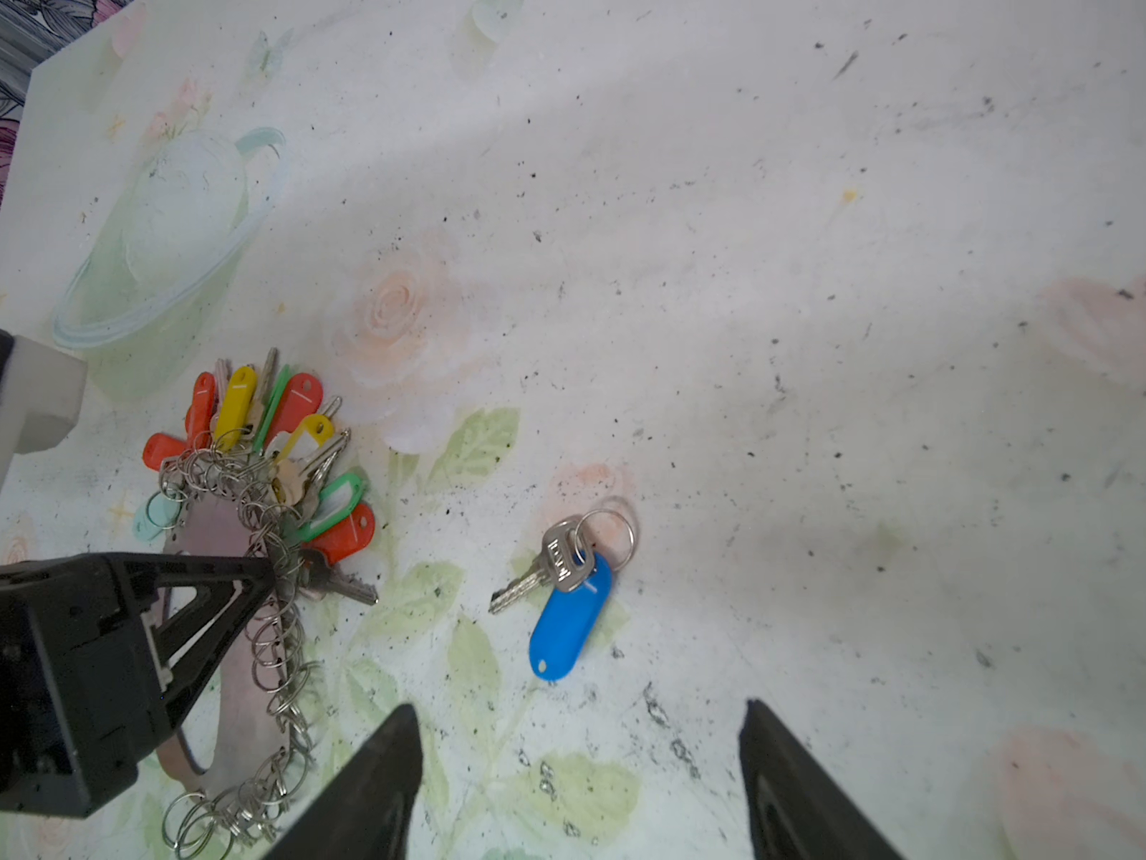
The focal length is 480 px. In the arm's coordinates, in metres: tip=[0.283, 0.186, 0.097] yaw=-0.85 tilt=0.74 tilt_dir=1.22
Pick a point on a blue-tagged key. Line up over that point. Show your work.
Blue-tagged key: at (572, 618)
Spot straight below the gripper: (673, 643)
Gap right in the image ≈ -0.036 m
Gap up in the image ≈ 0.008 m
Image right, in the arm's axes = (cos(yaw), sin(yaw)) = (cos(-0.85), sin(-0.85)) = (0.660, -0.751)
Image up, in the arm's axes = (-sin(yaw), cos(yaw)) = (0.751, 0.660)
Move = gap right × image right + gap up × image up = -0.036 × (0.660, -0.751) + 0.008 × (0.751, 0.660) = (-0.018, 0.032) m
Goal = tip + move = (0.283, 0.186) + (-0.018, 0.032) = (0.265, 0.218) m
Distance to move = √((-0.018)² + 0.032²) = 0.037 m
Lined up before moving (within 0.02 m)? 0.037 ≥ 0.02, so no
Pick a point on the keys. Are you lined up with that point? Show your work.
Keys: at (255, 416)
Spot straight below the gripper: (673, 643)
Gap right in the image ≈ -0.233 m
Gap up in the image ≈ 0.103 m
Image right, in the arm's axes = (cos(yaw), sin(yaw)) = (cos(-0.85), sin(-0.85)) = (0.660, -0.751)
Image up, in the arm's axes = (-sin(yaw), cos(yaw)) = (0.751, 0.660)
Move = gap right × image right + gap up × image up = -0.233 × (0.660, -0.751) + 0.103 × (0.751, 0.660) = (-0.076, 0.243) m
Goal = tip + move = (0.283, 0.186) + (-0.076, 0.243) = (0.207, 0.429) m
Distance to move = √((-0.076)² + 0.243²) = 0.255 m
Lined up (within 0.02 m)? 0.255 ≥ 0.02, so no
